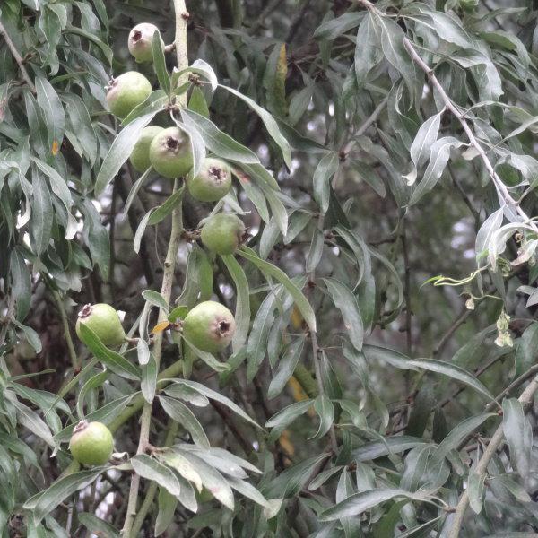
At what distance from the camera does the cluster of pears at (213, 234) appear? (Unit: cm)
80.4 centimeters or so.
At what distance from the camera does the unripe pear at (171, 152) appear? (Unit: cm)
78.7 centimeters or so.
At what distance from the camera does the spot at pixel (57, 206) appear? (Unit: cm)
96.3 centimeters or so.
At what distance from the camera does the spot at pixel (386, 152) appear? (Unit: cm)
106.6 centimeters or so.
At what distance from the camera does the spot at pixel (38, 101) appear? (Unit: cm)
98.7 centimeters or so.
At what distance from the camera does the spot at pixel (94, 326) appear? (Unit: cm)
80.4 centimeters or so.
